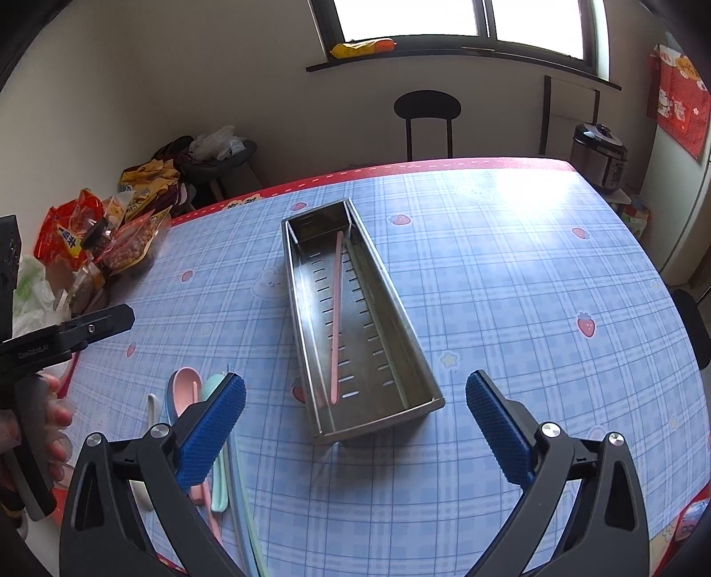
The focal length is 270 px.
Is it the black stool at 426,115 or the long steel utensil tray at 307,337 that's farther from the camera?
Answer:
The black stool
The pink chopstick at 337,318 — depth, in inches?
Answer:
~11.3 inches
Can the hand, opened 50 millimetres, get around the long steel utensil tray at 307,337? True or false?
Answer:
False
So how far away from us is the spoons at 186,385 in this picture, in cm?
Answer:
~24.6 centimetres
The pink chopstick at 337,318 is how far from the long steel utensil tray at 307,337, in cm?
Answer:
~4.7 centimetres
